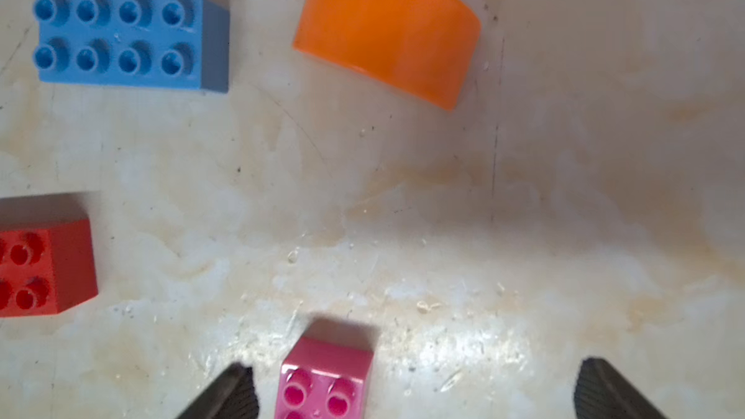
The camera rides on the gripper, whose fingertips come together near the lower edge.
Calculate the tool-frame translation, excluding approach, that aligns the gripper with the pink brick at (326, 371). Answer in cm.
left by 3.3, then down by 5.1
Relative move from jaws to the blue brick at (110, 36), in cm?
left by 11.7, then up by 5.5, then forward by 10.0
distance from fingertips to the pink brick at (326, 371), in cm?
7.7
